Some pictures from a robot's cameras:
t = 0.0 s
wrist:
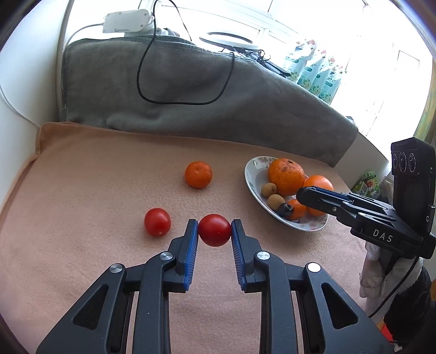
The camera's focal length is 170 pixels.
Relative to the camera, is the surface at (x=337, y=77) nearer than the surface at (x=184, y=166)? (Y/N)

N

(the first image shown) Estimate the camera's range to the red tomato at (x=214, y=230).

About 4.3 inches

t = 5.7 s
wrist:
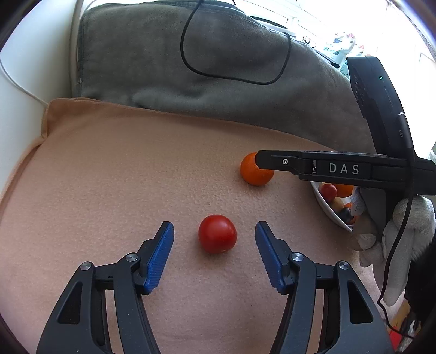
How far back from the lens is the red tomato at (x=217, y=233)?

About 4.8 inches

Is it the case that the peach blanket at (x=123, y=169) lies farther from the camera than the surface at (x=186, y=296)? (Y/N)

Y

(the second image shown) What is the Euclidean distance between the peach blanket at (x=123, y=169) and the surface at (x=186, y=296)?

About 5.5 inches

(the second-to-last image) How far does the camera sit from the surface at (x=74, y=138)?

About 9.1 inches

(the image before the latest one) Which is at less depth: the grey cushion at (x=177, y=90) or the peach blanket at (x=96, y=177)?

The peach blanket

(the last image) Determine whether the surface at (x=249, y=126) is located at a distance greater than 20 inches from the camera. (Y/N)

N

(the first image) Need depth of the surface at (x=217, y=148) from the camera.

About 13.3 inches

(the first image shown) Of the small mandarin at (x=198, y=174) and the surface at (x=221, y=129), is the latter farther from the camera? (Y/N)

Y

